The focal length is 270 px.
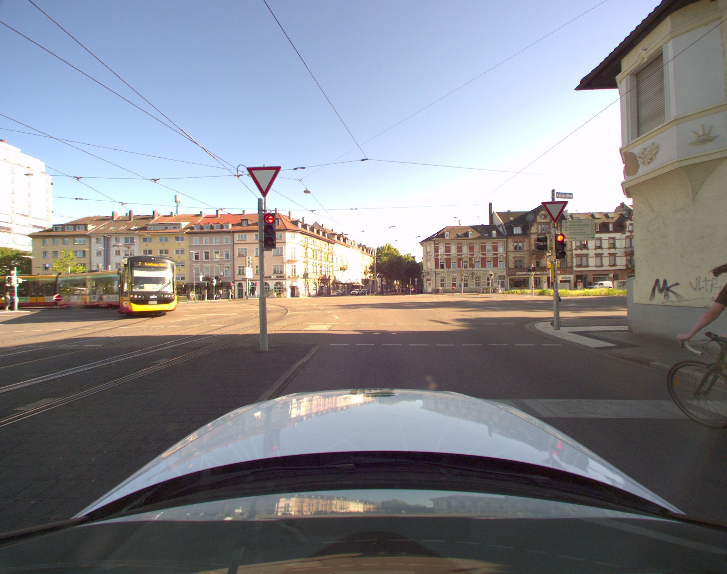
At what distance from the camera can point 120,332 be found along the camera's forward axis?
959 centimetres

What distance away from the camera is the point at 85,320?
49.4 ft

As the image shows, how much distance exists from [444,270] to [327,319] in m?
48.8

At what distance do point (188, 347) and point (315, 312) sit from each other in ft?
30.1

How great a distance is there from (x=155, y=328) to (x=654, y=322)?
1608 cm

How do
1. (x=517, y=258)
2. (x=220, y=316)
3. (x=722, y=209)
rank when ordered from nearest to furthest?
(x=722, y=209), (x=220, y=316), (x=517, y=258)

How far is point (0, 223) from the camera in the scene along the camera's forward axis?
2838 inches

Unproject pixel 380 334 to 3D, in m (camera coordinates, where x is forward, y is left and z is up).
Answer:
(8.46, -0.37, -1.50)

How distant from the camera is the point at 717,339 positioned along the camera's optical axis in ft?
9.18

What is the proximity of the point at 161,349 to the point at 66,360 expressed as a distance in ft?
5.23

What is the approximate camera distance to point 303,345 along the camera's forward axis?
685cm

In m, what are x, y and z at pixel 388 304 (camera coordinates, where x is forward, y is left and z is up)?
(21.04, -1.50, -1.49)

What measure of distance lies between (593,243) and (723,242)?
6524cm

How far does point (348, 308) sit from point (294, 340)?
1093 centimetres

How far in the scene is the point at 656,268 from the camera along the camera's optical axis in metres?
6.97

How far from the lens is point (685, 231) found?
6320 millimetres

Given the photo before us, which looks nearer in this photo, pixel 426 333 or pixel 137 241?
pixel 426 333

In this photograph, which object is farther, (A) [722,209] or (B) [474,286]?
(B) [474,286]

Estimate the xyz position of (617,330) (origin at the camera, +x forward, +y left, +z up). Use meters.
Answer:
(7.94, -7.27, -1.30)

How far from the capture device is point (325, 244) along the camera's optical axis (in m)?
72.3

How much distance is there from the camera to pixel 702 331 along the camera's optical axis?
9.47ft

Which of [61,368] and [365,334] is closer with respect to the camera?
[61,368]

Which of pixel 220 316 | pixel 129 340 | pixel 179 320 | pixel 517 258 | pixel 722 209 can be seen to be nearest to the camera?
pixel 722 209
